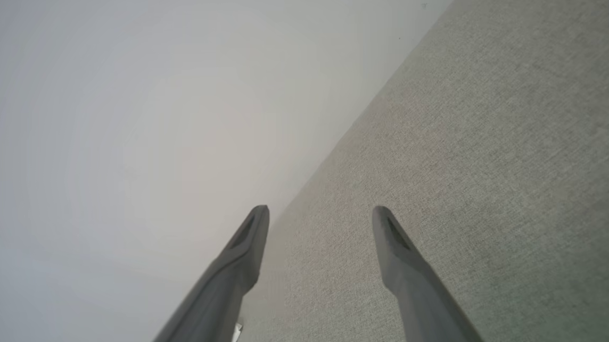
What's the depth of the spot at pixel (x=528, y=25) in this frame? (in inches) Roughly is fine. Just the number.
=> 7
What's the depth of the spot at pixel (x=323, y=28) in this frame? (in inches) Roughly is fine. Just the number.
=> 19
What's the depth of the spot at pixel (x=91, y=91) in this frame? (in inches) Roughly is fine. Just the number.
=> 23
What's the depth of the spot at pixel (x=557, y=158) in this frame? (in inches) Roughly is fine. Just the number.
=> 5
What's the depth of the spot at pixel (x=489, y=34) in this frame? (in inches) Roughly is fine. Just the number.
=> 8
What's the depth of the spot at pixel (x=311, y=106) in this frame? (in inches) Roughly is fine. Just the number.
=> 23
